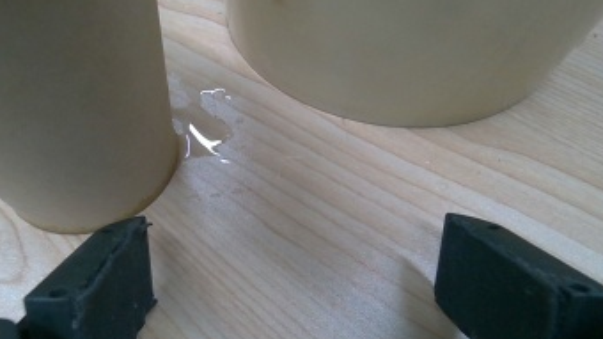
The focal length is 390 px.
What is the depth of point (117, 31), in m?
0.070
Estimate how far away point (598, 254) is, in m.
0.108
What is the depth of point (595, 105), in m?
0.136
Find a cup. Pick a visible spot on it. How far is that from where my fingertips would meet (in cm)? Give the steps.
Where the fingertips would meet: at (290, 231), depth ~ 11.2 cm
Cup: at (417, 50), depth ~ 10.5 cm
Forward = object depth - fingertip depth = 10.5 - 11.2 = -0.7 cm
Right of the fingertips ~ 3.4 cm
Down from the fingertips ~ -5.0 cm
Distance = sqrt(forward**2 + right**2 + down**2) = sqrt((-0.7)**2 + 3.4**2 + (-5.0)**2) = 6.1 cm
